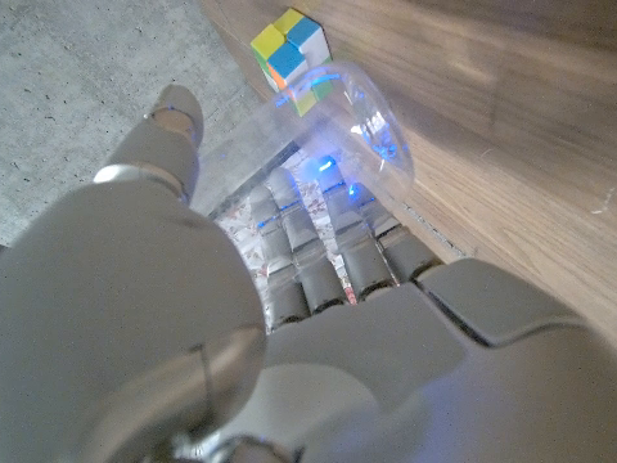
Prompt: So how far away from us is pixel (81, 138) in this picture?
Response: ~0.731 meters

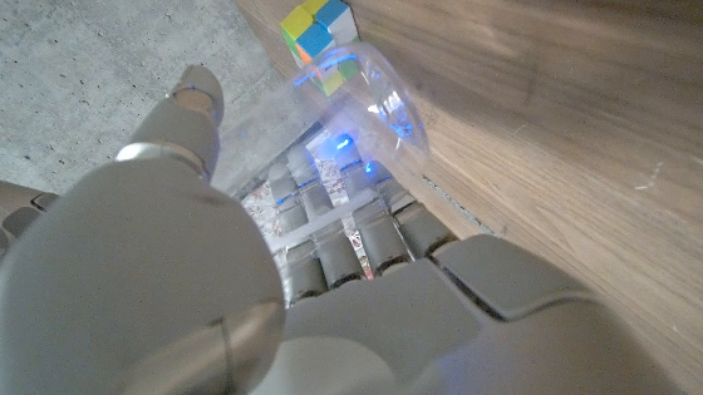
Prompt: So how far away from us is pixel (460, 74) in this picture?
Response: ~0.178 meters

